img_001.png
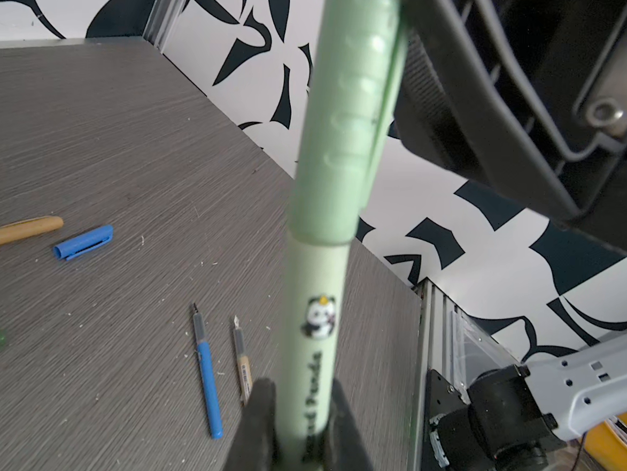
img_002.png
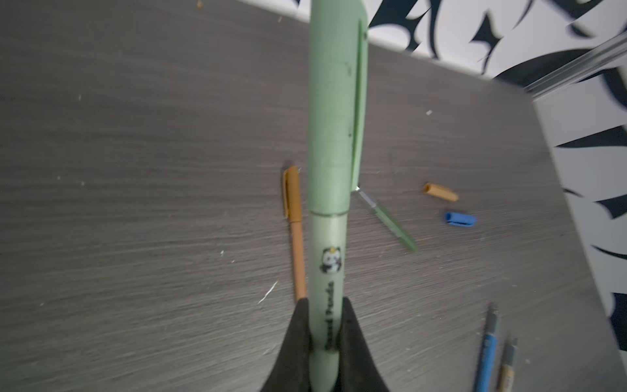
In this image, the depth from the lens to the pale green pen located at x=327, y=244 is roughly 6.0 centimeters.
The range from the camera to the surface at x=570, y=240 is 46.1 centimeters.
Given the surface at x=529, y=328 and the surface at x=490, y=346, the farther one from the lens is the surface at x=529, y=328.
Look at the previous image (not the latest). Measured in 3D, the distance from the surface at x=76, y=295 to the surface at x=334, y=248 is 34.8 centimeters.
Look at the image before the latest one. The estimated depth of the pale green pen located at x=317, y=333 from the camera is 6.6 centimeters.
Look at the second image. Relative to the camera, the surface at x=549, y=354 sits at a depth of 34.7 centimeters.
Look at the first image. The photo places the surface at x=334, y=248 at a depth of 6.2 centimeters.
